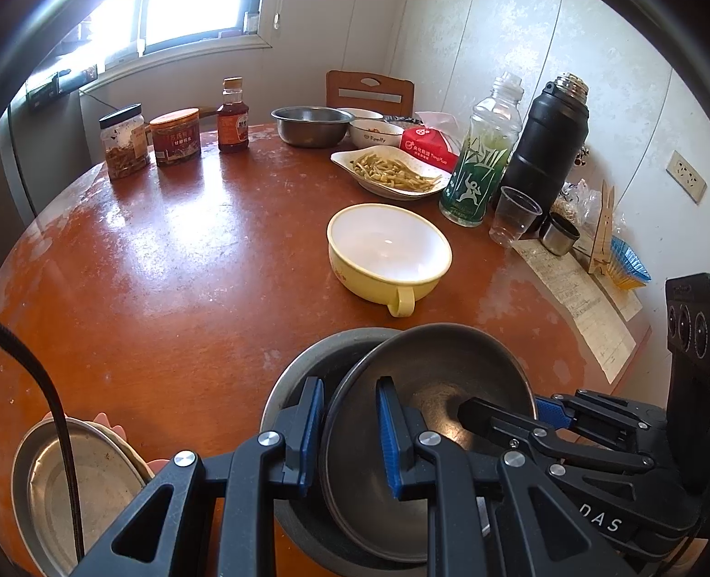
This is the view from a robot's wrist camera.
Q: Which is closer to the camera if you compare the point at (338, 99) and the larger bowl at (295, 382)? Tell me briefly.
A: The larger bowl at (295, 382) is in front.
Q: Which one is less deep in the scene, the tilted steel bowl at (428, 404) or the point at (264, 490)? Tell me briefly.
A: The point at (264, 490), by the look of it.
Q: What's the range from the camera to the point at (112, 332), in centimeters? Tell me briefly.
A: Estimated at 18 cm.
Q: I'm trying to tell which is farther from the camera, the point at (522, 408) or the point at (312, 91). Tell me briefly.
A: It would be the point at (312, 91).
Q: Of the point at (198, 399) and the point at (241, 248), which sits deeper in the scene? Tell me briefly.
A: That's the point at (241, 248).
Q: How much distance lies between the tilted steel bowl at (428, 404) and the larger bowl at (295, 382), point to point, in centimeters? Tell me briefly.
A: My estimate is 7 cm.
